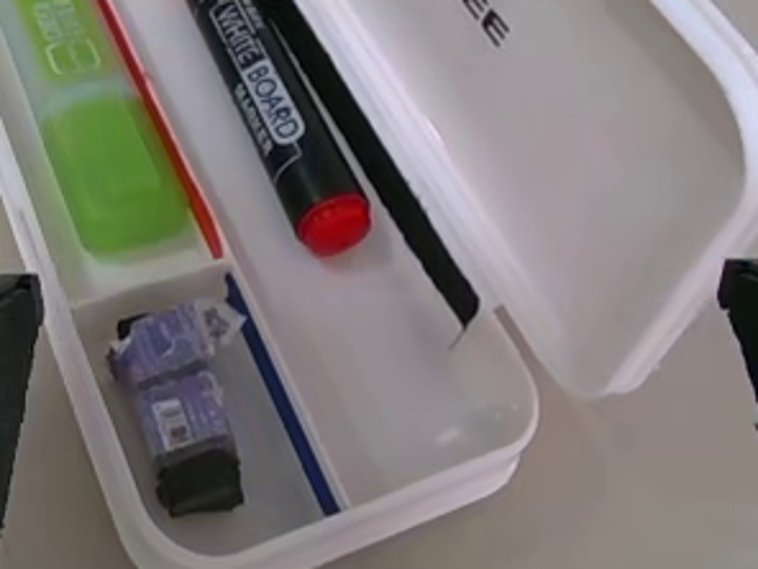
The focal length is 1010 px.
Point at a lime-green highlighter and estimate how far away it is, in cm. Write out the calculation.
Location: (108, 160)
Edge pixels: (32, 101), (125, 64)
Apparent size = √((125 - 32)² + (101 - 64)²) = 100 px
Actual size ≈ 2.3 cm
Depth = focal length · actual size / apparent size = 1010 · 2.3 / 100 = 23.2 cm
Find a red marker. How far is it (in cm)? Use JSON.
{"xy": [326, 203], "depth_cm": 21.2}
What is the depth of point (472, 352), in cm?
20.2
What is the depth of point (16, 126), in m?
0.234
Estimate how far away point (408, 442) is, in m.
0.190
